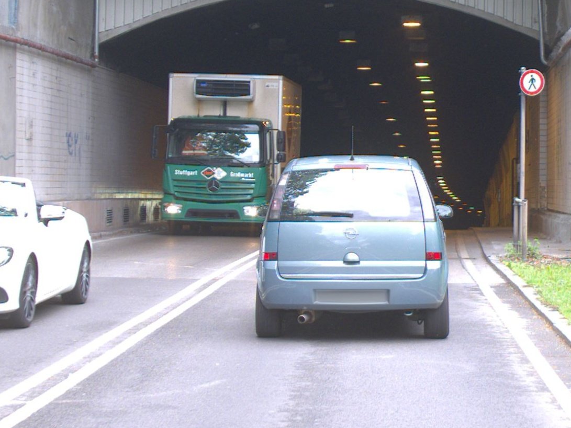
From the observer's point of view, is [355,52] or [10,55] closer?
[10,55]

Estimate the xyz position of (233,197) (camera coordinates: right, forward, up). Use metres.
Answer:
(-1.13, 38.51, 0.35)

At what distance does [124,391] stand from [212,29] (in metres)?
31.4

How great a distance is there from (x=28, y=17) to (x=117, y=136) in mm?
8038

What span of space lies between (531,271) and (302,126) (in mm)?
16566

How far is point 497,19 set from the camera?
3829 centimetres

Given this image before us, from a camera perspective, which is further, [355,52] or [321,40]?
[355,52]

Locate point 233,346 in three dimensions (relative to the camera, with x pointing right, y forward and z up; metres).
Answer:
(-0.44, 15.16, -1.11)

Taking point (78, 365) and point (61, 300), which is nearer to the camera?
point (78, 365)

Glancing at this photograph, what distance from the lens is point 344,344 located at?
1535cm

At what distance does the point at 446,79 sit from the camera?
6054cm

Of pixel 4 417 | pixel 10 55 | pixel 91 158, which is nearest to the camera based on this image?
pixel 4 417

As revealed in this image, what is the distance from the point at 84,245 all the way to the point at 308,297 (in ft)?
14.1

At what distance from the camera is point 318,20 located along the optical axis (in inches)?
1798

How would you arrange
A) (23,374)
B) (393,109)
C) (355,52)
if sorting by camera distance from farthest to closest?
(393,109), (355,52), (23,374)

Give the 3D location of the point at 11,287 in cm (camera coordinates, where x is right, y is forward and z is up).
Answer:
(-250, 1647, -67)

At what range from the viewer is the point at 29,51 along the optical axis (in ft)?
106

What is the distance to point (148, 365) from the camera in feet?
44.9

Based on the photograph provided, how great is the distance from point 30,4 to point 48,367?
65.1ft

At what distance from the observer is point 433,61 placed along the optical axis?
52335 millimetres

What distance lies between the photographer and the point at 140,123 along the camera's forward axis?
43.0 m

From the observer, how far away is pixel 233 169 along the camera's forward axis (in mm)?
38416

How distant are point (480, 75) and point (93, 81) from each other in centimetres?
2122
